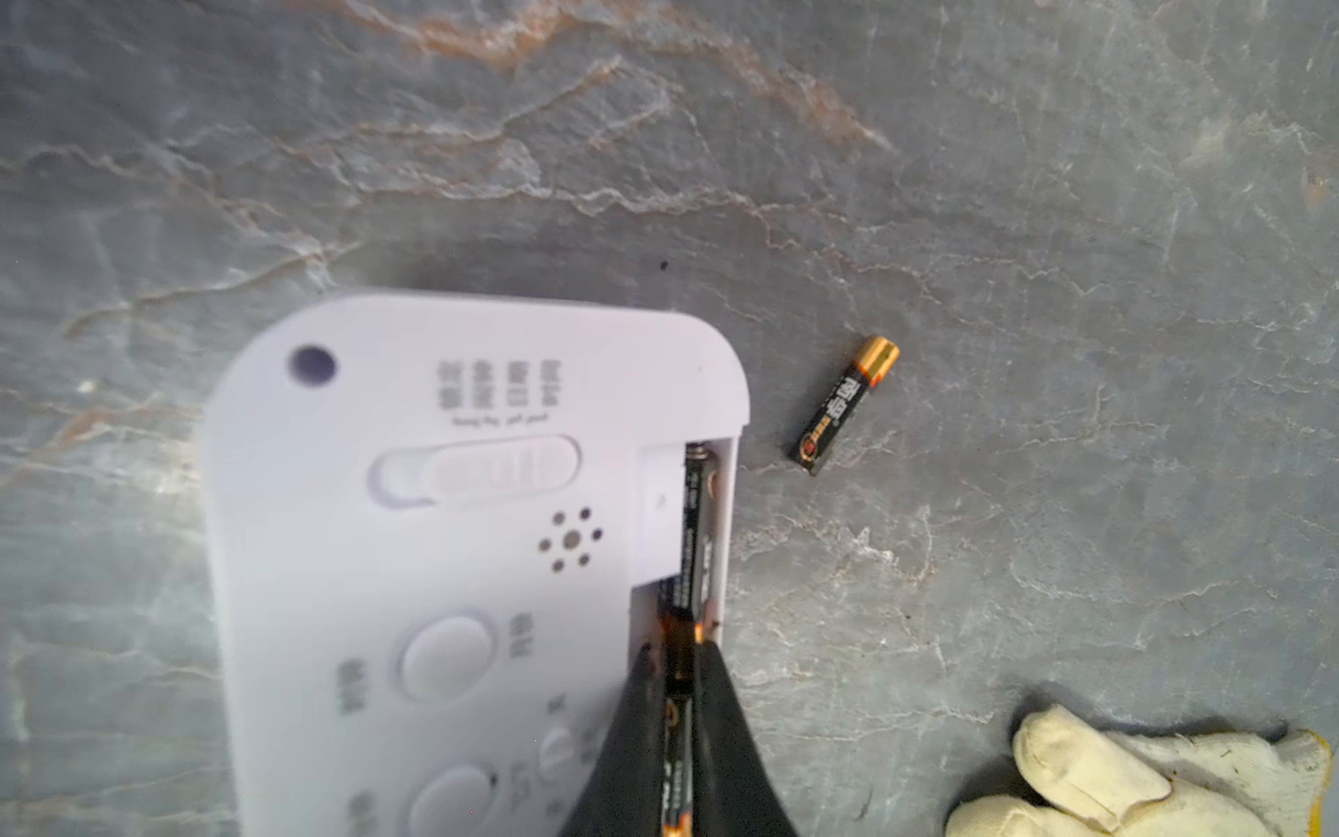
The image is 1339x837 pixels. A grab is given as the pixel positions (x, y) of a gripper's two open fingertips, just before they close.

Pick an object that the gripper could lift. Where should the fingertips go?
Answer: [[781, 485], [893, 323]]

